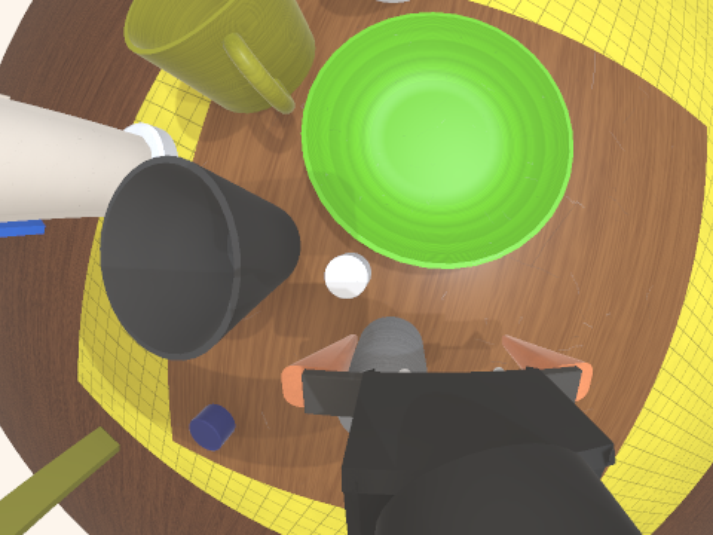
Report the depth value at the cylinder at pixel [348, 275]. A rough figure will do. 19 cm
Work out how far the cup at pixel [190, 254] is from the camera's viewpoint. A rough figure will do. 18 cm
Tell me the distance between the cylinder at pixel [348, 275] and the cup at pixel [190, 254]. A rough figure will do. 10 cm
What is the range offset of the spot at [241, 378] behind the spot at [342, 152]? A rough figure will do. 5 cm
